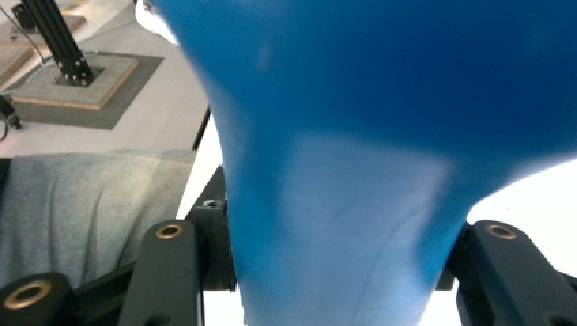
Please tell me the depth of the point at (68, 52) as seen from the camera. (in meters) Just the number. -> 1.32
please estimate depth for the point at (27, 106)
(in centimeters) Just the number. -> 129
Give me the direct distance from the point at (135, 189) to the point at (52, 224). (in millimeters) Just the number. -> 94
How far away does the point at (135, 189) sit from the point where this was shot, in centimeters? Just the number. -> 38
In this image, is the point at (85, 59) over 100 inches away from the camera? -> No.
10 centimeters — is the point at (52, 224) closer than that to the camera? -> No.
